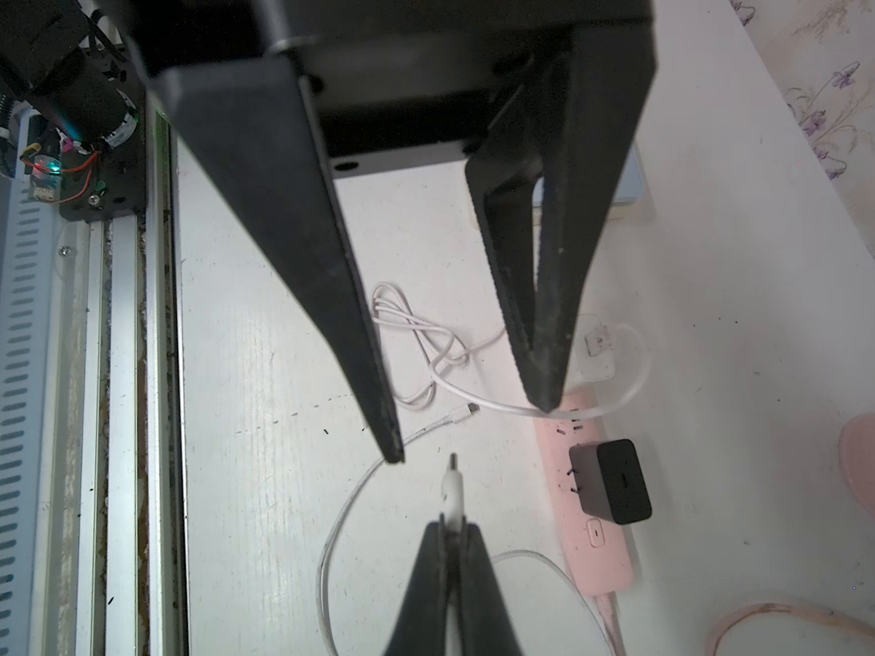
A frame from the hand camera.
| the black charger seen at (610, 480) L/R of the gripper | Right |
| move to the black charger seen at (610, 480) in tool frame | Right by 0.104 m, down by 0.102 m and forward by 0.118 m |
